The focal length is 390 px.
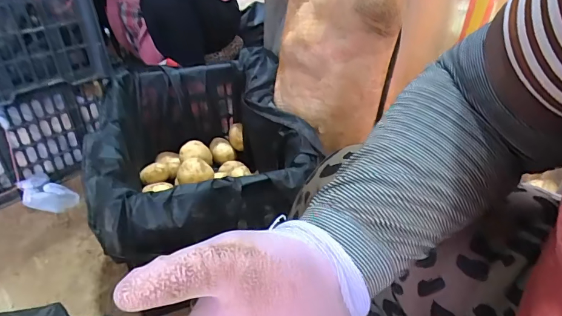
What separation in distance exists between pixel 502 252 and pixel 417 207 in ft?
0.384

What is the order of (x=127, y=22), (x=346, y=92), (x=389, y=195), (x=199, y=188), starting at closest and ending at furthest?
(x=389, y=195), (x=199, y=188), (x=346, y=92), (x=127, y=22)

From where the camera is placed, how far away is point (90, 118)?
1.011m

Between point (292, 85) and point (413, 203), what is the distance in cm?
56.1

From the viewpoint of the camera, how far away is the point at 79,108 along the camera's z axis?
3.219 feet

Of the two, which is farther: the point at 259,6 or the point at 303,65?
the point at 259,6

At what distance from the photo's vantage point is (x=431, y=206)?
26.4 cm

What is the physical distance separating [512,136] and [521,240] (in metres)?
0.101

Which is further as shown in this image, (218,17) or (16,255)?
(218,17)

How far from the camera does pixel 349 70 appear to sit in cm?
73.5

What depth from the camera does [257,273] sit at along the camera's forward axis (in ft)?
0.690

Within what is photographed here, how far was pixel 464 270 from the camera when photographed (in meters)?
0.321

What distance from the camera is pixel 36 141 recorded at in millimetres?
956

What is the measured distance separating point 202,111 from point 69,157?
0.367 m

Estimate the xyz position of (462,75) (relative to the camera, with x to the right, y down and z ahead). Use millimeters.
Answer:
(137, -63, 296)

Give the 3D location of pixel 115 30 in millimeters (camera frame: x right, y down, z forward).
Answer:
(-510, -394, 1208)

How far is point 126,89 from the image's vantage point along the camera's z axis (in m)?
0.908

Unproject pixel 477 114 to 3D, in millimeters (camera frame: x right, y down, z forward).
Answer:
(141, -31, 280)

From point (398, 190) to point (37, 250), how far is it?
851 mm

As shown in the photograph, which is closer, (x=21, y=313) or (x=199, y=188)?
(x=21, y=313)

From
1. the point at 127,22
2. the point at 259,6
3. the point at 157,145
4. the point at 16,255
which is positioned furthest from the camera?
the point at 259,6

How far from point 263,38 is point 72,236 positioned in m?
0.983

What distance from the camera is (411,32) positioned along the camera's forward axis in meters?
0.769
